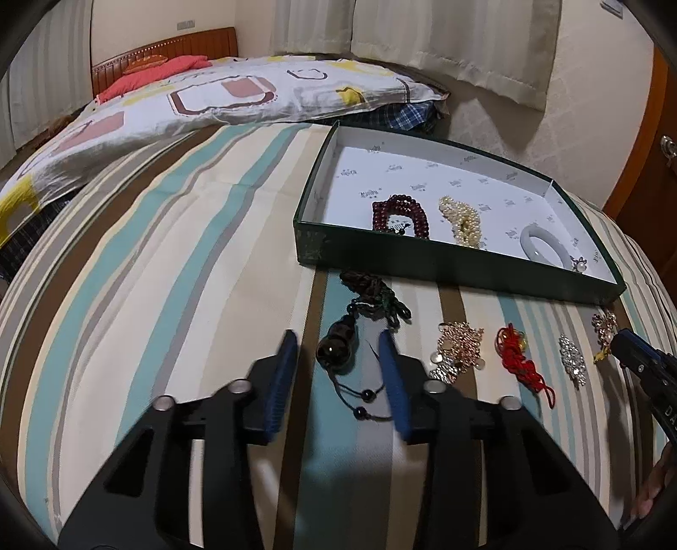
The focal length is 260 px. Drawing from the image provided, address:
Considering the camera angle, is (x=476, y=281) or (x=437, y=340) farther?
(x=476, y=281)

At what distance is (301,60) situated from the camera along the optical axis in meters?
0.95

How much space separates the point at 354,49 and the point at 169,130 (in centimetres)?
99.9

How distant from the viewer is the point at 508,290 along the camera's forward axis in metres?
0.17

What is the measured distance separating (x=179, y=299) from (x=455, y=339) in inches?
6.53

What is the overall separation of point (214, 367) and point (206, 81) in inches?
29.98

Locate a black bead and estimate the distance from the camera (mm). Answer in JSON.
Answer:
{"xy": [339, 349], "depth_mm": 120}

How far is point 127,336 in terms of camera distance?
0.12 meters

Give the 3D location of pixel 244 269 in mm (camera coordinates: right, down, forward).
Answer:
(-60, -2, 160)

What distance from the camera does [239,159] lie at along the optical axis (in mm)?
265

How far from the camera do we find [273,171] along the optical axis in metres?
0.25

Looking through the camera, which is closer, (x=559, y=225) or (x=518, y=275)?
(x=518, y=275)

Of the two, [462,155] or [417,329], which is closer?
[417,329]

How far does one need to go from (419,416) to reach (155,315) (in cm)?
15.2

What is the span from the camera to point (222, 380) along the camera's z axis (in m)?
0.11

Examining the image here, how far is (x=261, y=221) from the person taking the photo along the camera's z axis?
19.2 centimetres

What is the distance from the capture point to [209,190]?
21.8 centimetres

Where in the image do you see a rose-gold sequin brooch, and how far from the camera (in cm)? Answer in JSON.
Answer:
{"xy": [459, 349], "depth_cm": 13.1}

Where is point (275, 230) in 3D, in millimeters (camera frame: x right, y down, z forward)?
(-47, -31, 187)
